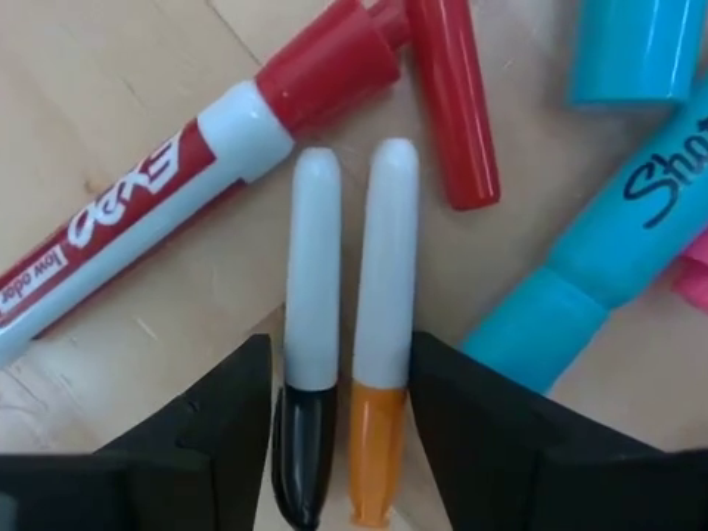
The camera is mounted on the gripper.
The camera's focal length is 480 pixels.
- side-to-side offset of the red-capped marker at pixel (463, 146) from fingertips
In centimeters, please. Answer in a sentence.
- Compared with the fingertips, the red-capped marker at pixel (463, 146) sits off to the side by 2.1 cm right.
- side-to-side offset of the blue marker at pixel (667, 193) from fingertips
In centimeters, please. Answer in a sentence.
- Compared with the fingertips, the blue marker at pixel (667, 193) sits off to the side by 5.1 cm right.
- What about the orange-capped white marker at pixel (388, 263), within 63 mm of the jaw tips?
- yes
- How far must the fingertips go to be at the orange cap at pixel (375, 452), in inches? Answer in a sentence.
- The straight-line distance between the gripper tips and the orange cap at pixel (375, 452) is 0.9 in.
